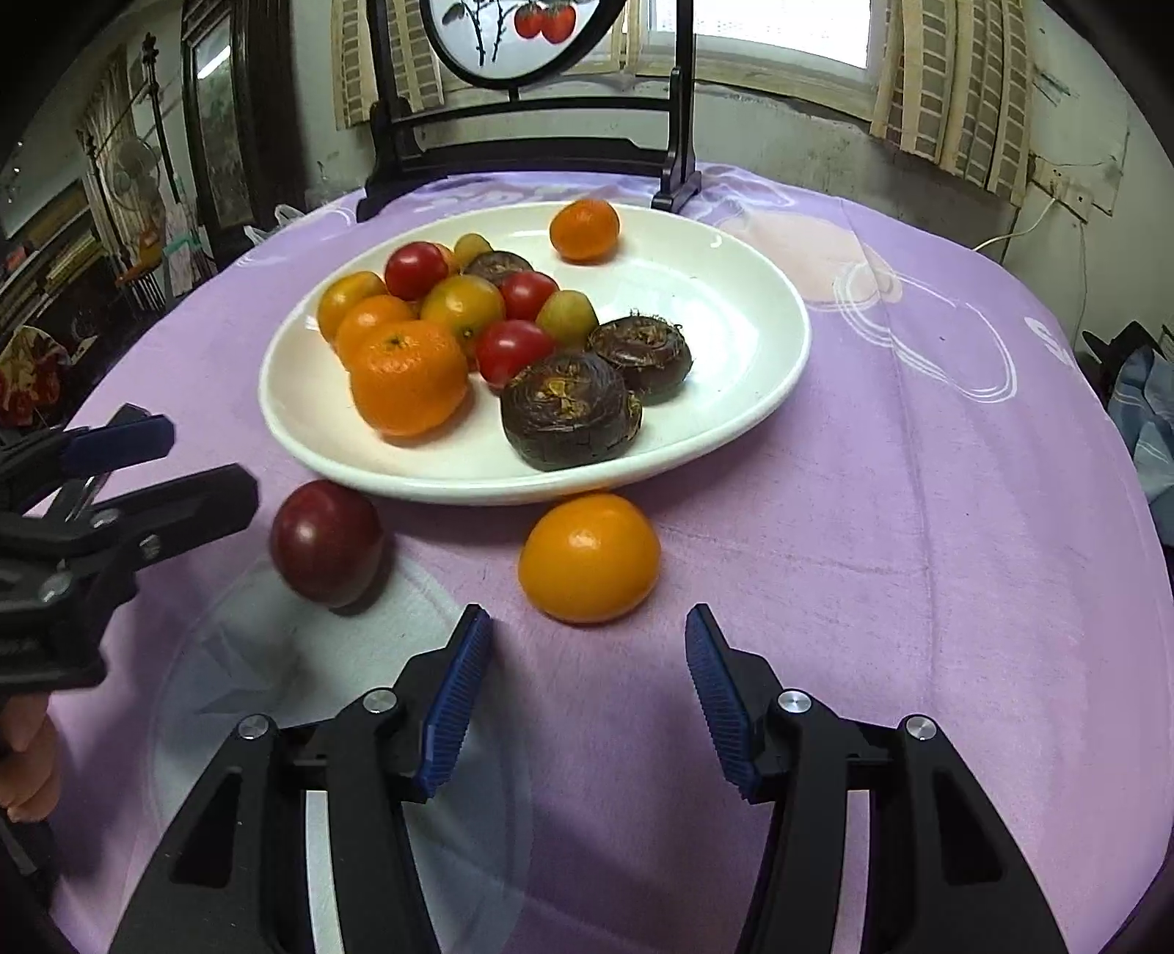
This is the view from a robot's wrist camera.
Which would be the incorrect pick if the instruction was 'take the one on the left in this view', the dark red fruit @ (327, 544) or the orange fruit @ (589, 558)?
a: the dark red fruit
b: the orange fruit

b: the orange fruit

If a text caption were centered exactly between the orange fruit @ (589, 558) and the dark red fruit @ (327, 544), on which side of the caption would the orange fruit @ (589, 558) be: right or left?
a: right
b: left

a: right

